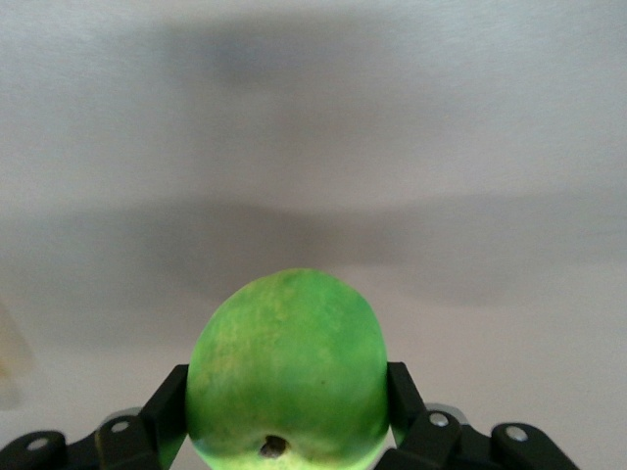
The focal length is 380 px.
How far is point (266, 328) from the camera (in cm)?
12.9
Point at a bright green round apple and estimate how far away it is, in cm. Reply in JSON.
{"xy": [288, 389], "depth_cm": 11.8}
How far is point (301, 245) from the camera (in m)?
0.251
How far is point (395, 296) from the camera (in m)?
0.264
